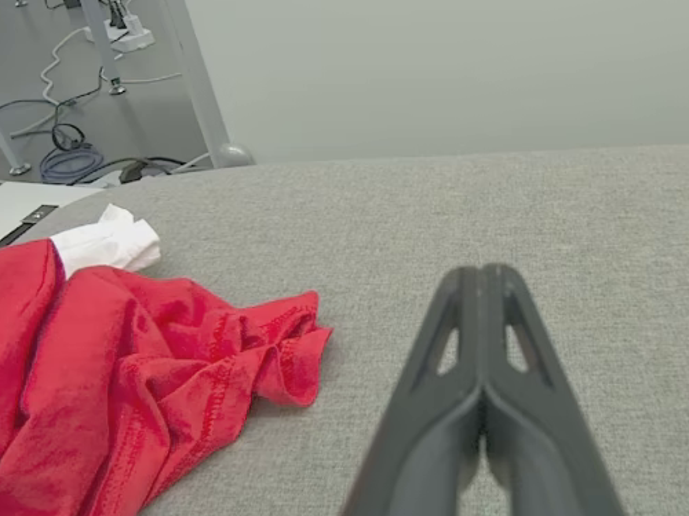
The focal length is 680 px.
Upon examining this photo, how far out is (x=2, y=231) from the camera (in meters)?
0.88

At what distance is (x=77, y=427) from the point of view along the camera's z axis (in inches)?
10.08

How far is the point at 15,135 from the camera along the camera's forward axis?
1540 mm

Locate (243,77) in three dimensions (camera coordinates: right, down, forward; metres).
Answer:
(-0.104, -0.192, 0.734)

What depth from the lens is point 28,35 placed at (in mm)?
2168

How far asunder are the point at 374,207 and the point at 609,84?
1.139 feet

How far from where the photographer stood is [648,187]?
38.0cm

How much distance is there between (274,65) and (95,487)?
21.00 inches

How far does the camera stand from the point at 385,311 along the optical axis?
0.33 meters

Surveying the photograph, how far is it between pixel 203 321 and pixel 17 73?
184.2cm

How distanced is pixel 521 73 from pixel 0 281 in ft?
1.67

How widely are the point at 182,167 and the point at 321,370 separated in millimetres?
1020

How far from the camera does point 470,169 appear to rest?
0.45 metres

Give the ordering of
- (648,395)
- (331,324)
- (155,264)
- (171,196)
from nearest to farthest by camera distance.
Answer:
(648,395) → (331,324) → (155,264) → (171,196)

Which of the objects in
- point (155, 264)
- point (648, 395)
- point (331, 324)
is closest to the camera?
point (648, 395)

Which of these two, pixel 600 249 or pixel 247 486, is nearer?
pixel 247 486

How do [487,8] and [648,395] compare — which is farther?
[487,8]

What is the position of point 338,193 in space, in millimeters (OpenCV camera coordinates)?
(-3, -43, 444)

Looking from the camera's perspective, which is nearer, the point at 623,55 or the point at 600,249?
the point at 600,249

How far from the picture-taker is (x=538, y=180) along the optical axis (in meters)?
0.41

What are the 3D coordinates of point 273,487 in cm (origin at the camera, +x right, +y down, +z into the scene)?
(-2.6, 8.9, 27.0)

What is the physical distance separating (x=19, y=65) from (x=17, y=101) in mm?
294

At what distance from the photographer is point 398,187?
1.428ft
